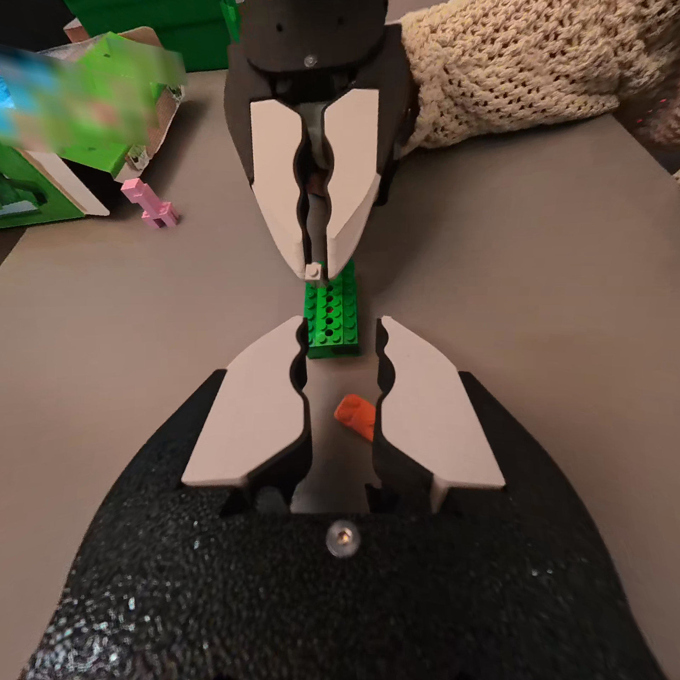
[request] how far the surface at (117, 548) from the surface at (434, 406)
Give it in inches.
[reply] Approximately 3.0 in.
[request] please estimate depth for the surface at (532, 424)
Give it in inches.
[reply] Somewhere near 5.5 in.
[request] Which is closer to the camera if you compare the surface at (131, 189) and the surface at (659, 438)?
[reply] The surface at (659, 438), it seems.
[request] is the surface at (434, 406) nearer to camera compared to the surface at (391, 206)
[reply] yep
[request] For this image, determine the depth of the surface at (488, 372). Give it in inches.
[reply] Approximately 6.1 in.
